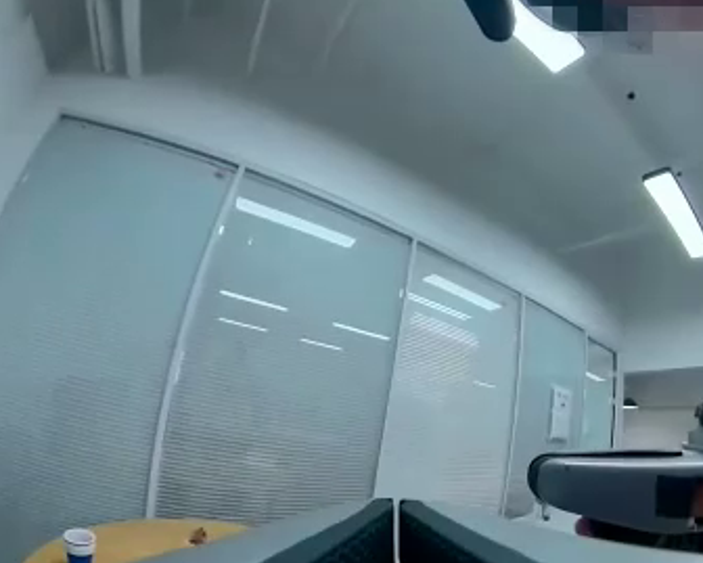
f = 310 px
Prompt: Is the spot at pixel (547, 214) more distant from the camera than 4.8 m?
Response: no

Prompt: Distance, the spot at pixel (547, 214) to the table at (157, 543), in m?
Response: 3.64

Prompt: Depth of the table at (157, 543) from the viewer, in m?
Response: 0.70

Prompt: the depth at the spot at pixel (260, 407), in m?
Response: 1.43

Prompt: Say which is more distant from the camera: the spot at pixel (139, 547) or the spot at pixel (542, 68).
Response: spot at pixel (542, 68)

